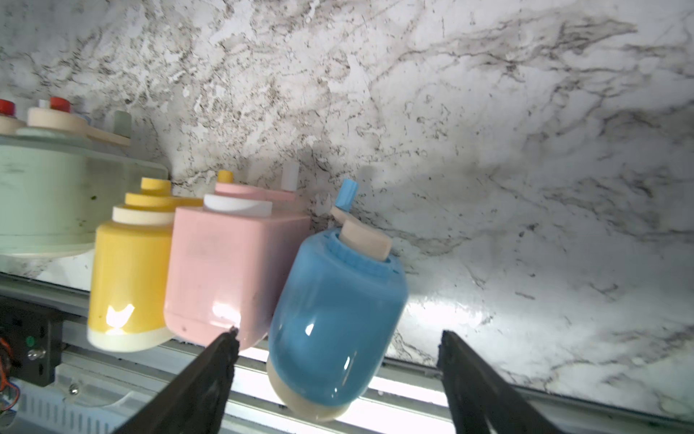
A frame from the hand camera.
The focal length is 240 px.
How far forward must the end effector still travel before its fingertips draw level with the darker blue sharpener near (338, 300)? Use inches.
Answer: About 0.6 inches
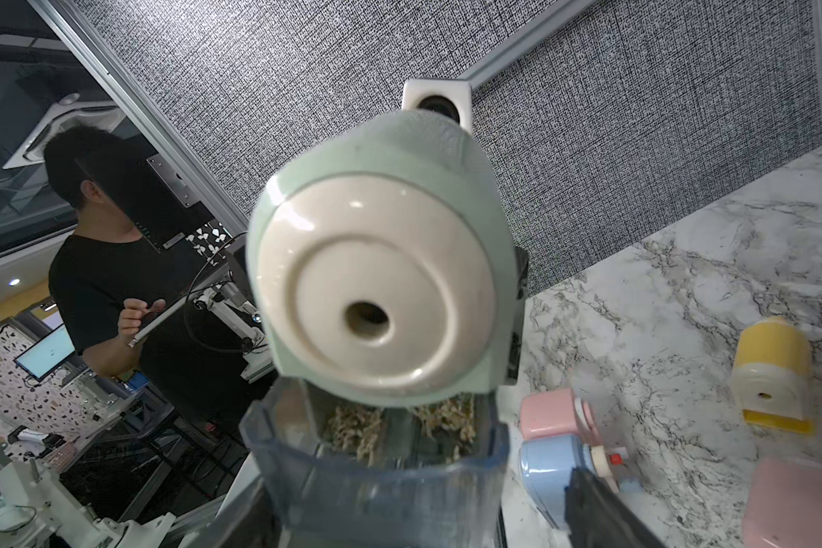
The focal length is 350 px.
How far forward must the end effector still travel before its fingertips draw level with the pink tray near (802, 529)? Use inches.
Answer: About 3.0 inches
